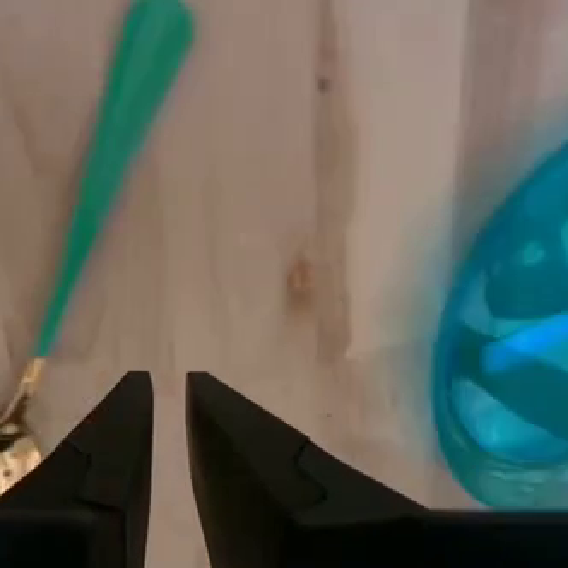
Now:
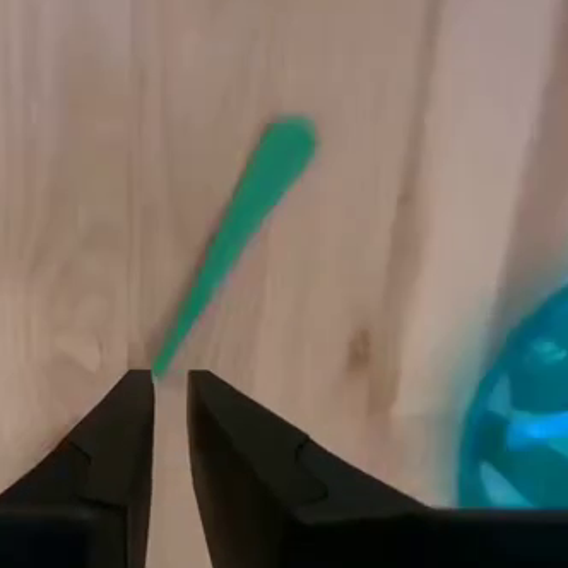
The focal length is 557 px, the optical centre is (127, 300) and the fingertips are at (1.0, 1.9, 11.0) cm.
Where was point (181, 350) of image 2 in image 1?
[68, 315]
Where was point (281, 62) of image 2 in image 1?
out of view
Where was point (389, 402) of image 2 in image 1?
[344, 343]
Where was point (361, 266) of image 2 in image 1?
[283, 180]
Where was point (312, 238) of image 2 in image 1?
[214, 151]
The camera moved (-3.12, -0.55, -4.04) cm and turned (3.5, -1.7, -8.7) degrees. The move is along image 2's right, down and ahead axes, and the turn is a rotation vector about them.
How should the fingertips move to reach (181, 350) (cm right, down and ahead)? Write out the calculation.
Match in image 1: (68, 315)
Lens distortion: small
With the camera's turn undone = (68, 315) rotated by (-3.5, 1.7, 8.7) degrees = (80, 341)
Shift in x = 80 - 181 = -101 px
Pixels from centre = 80 - 127 = -47 px
Depth = (focal length × move right - pixels from centre × move ahead) / shift = (557 × (-3.12) - (-47) × (-4.04)) / (-101) = (-1737.84 - 189.88) / (-101) = -1927.72 / (-101) = 19.1 cm
Right of the camera = (x - centre x) × depth / focal length = (181 - 127) × 19.1 / 557 = 1.9 cm
Down from the camera = (y - centre y) × depth / focal length = (350 - 300) × 19.1 / 557 = 1.7 cm
From the fingertips = (right, down, depth) - fingertips = (1.9, 1.7, 19.1) - (1.0, 1.9, 11.0) = (0.9, -0.2, 8.1) cm
If I closed now, would that point be between the fingertips? no
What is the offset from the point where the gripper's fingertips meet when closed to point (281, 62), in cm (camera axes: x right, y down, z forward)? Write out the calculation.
Match in image 1: out of view, so can't triangulate
Depth ≈ 17.3 cm
Right of the camera = (x - centre x) × depth / focal length = (281 - 127) × 17.3 / 557 = 4.8 cm
Down from the camera = (y - centre y) × depth / focal length = (62 - 300) × 17.3 / 557 = -7.4 cm
From the fingertips = (right, down, depth) - fingertips = (4.8, -7.4, 17.3) - (1.0, 1.9, 11.0) = (3.8, -9.3, 6.3) cm
If I closed now, would that point be between the fingertips? no
